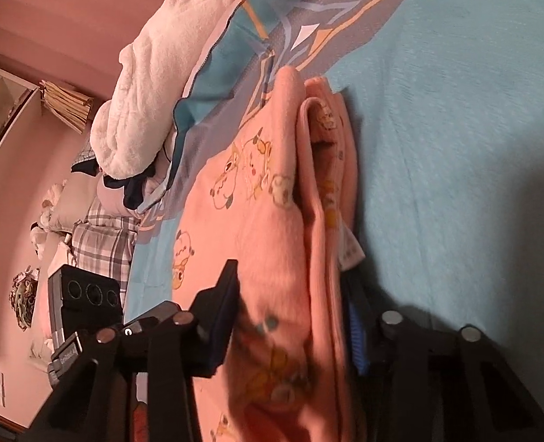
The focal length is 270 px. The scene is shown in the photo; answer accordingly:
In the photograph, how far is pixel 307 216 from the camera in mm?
100

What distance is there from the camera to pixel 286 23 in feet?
0.822

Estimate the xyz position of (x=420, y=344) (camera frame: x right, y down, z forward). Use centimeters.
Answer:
(4.0, 3.6, 6.1)

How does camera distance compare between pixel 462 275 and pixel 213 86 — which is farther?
pixel 213 86

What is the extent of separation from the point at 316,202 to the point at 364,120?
54 mm

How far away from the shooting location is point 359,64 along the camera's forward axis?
0.445 ft

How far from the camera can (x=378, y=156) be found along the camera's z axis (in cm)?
10.7

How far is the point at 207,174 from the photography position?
21.6 centimetres

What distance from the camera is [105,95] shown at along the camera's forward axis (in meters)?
1.264

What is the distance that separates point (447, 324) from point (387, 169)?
0.065 m

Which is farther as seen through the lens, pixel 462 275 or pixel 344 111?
pixel 344 111

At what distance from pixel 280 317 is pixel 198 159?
36.8cm

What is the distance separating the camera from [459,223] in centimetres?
6.9

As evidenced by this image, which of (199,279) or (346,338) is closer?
(346,338)

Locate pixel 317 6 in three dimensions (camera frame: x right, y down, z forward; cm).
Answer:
(4.5, -22.9, 21.7)

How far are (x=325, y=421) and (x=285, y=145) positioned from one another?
10.4 cm

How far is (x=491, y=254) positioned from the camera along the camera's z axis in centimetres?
5.7

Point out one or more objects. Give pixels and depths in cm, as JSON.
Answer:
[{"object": "white fluffy blanket", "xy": [150, 97], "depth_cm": 42.4}]
